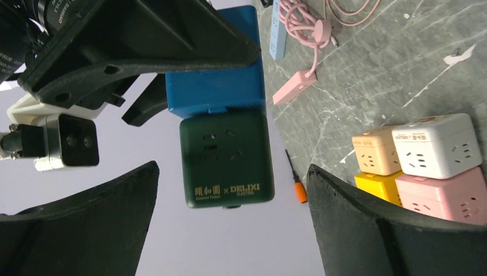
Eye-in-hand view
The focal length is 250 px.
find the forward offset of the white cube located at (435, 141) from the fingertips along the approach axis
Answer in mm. About 78 mm.
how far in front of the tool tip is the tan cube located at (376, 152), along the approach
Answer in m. About 0.119 m.
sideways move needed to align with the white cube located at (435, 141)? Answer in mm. Right 201 mm.
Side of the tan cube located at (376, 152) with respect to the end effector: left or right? Right.
